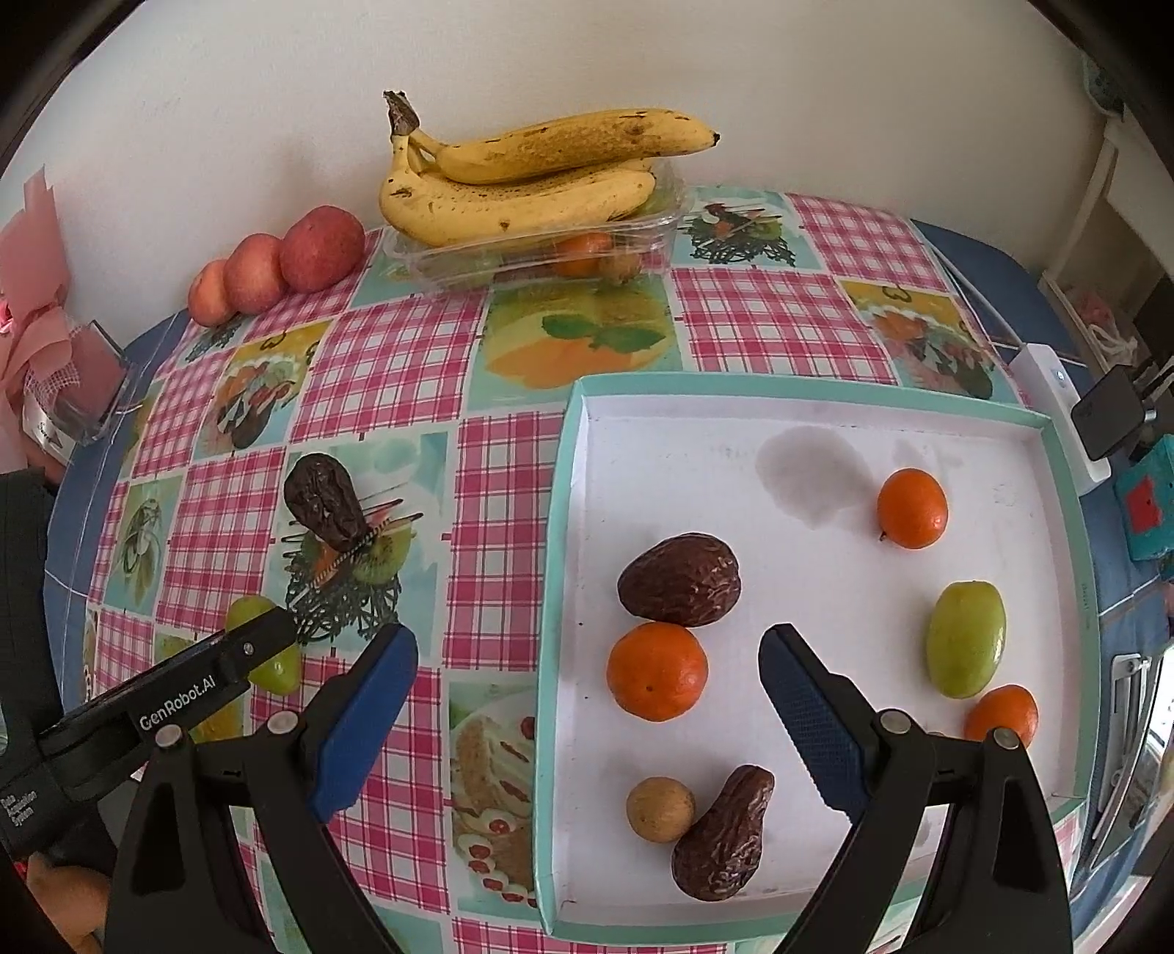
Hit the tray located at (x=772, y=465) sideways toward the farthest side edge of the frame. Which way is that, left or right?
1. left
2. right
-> 1. left
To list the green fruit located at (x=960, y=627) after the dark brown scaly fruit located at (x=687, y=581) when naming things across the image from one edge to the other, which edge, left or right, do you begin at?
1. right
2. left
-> 2. left
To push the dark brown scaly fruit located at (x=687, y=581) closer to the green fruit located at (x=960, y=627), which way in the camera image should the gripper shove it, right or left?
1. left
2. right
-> 2. right
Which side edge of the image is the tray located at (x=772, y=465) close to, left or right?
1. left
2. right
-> 2. right
